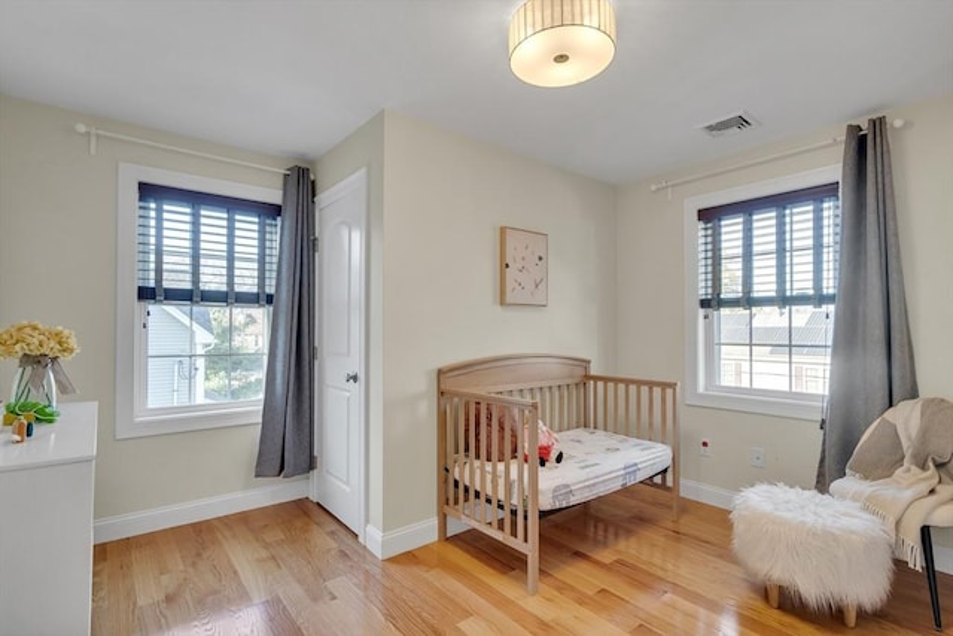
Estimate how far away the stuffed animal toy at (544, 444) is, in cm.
251.2
